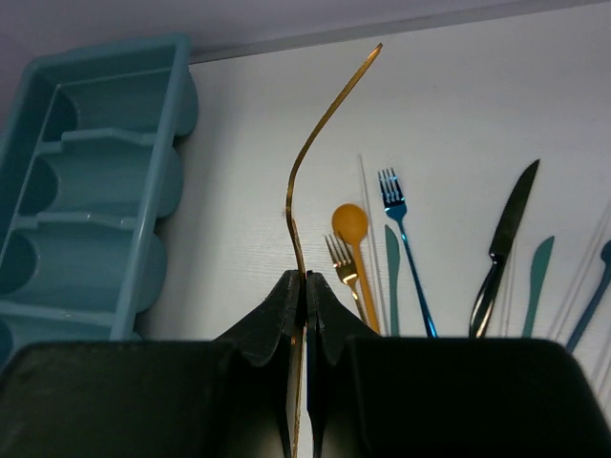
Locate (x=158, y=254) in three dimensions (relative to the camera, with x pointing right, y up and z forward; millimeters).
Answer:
(-180, -34, 473)

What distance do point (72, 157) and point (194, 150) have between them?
0.630 feet

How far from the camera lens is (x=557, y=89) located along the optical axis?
0.42 meters

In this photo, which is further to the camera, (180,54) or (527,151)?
(180,54)

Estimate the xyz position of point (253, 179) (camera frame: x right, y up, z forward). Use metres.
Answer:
(-0.065, 0.063, 0.501)

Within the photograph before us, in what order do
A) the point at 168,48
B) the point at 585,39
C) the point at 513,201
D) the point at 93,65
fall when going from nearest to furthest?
the point at 513,201, the point at 585,39, the point at 168,48, the point at 93,65

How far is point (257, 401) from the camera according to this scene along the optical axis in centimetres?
5.0

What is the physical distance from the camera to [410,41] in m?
0.49

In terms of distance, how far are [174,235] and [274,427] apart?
482mm

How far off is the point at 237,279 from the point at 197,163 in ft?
0.60

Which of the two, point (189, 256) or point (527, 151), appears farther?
point (189, 256)

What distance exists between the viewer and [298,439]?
0.358 feet

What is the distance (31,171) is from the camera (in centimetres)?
55.8

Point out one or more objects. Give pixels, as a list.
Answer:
- gold utensil (310, 138)

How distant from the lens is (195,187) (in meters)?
0.53

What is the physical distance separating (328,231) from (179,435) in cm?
42.1

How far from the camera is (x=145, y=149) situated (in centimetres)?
51.0

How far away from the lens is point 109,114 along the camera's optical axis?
600mm
